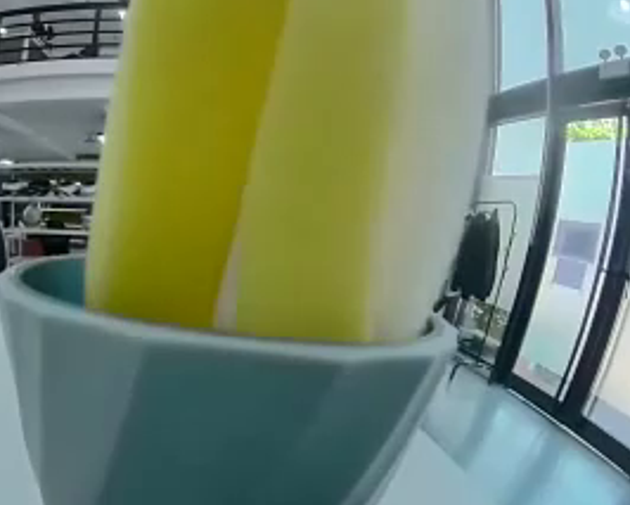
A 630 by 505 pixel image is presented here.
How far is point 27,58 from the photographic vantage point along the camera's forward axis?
11.700ft

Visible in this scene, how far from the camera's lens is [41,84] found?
3.38 metres

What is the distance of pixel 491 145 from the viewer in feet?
12.54

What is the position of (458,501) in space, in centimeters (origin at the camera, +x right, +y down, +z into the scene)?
(10.0, 14.2, 19.2)

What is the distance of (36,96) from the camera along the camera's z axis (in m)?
3.38

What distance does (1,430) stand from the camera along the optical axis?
0.14 meters

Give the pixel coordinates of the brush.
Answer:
(290,122)

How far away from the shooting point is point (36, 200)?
360.7 centimetres

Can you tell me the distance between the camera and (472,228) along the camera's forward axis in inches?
136.70

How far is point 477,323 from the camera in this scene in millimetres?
3508

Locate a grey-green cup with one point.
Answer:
(219,482)
